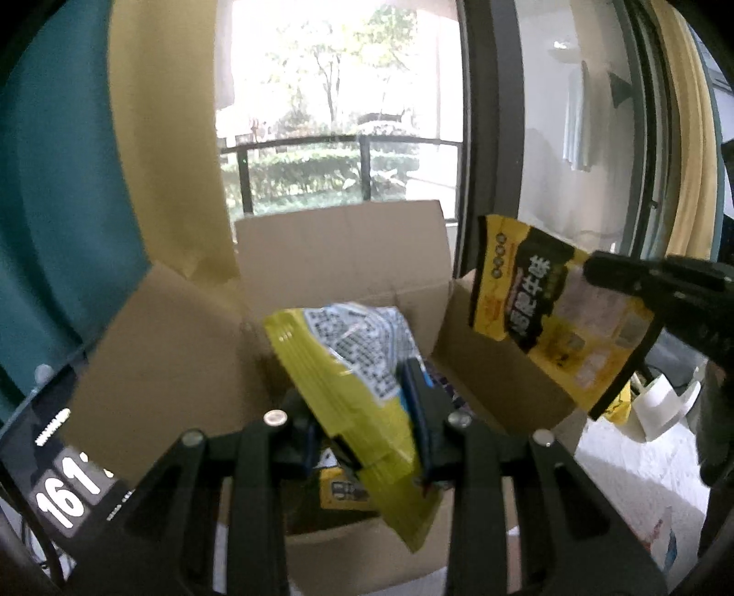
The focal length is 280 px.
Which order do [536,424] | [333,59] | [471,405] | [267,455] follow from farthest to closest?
[333,59] → [471,405] → [536,424] → [267,455]

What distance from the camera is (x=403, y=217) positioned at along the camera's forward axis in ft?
1.100

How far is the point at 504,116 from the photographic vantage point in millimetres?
276

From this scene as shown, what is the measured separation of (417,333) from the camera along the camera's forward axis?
0.377 meters

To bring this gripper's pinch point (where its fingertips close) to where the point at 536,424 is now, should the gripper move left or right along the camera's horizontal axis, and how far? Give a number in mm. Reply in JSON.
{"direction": "right", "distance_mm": 183}

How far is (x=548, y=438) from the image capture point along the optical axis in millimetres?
62

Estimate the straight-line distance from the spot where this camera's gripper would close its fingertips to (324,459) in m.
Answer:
0.134

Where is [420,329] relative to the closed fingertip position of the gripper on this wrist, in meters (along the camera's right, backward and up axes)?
(0.076, -0.246, -0.011)

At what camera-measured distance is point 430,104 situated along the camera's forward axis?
163.7cm

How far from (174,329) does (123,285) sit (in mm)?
62

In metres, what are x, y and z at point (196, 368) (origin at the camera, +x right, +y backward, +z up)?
(-0.119, -0.169, -0.052)

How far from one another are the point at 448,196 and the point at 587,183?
3.648 feet

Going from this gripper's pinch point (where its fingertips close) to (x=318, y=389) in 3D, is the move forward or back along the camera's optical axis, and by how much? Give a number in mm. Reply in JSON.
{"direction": "back", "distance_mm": 50}

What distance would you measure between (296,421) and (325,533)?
0.088 m

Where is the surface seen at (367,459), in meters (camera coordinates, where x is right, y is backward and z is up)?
(0.001, -0.074, -0.049)

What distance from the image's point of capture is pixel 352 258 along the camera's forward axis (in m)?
0.319

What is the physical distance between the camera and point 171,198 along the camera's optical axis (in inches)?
7.07

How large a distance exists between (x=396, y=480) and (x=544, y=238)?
16.0cm

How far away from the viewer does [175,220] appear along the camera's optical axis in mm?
193

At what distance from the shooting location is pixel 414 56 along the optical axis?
145.5 centimetres

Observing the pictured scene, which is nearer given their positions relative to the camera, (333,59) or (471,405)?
(471,405)

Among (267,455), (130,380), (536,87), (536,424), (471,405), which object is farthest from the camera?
(536,87)

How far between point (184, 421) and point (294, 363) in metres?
0.105

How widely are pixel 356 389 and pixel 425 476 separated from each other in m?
0.034

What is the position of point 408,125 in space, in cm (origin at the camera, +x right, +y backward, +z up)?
(28.7, -161.1, 113.3)

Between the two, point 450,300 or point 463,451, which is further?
point 450,300
